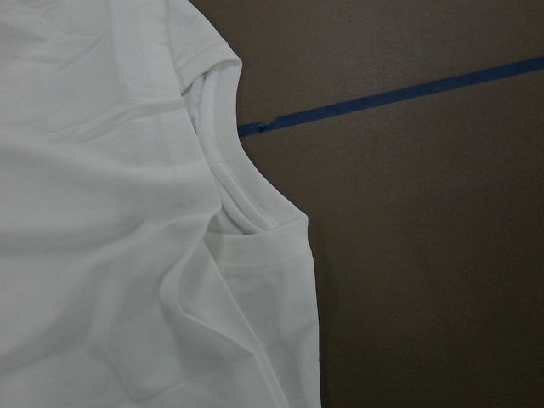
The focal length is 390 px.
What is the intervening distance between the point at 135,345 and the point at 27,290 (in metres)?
0.095

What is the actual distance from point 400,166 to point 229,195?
0.121 m

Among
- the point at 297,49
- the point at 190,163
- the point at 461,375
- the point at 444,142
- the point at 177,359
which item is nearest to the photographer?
the point at 461,375

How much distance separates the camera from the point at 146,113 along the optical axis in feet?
1.041

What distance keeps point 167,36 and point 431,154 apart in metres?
0.242

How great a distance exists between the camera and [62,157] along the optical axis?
0.315m

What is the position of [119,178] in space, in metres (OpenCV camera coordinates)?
(-0.117, -0.019, 0.299)

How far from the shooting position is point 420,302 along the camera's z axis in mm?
239

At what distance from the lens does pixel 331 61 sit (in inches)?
12.13

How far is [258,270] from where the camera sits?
0.256 meters

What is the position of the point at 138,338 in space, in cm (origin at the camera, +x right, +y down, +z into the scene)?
(-8.7, 8.8, 25.3)

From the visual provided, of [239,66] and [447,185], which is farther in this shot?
[239,66]

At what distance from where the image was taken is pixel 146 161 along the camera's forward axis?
11.79 inches

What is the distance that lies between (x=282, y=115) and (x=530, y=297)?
201 mm

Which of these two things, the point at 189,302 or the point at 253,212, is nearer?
the point at 189,302

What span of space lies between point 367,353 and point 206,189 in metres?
0.152

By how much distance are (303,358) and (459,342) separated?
3.60 inches

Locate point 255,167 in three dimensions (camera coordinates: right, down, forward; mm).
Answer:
(-13, -25, 285)

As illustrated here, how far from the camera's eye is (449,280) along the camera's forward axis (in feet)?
0.789

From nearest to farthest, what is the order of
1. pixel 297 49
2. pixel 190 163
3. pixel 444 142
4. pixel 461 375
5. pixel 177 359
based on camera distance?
pixel 461 375 < pixel 177 359 < pixel 444 142 < pixel 190 163 < pixel 297 49

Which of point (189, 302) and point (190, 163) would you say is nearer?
point (189, 302)

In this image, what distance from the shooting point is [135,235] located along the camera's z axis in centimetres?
27.9

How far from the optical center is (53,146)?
321 mm
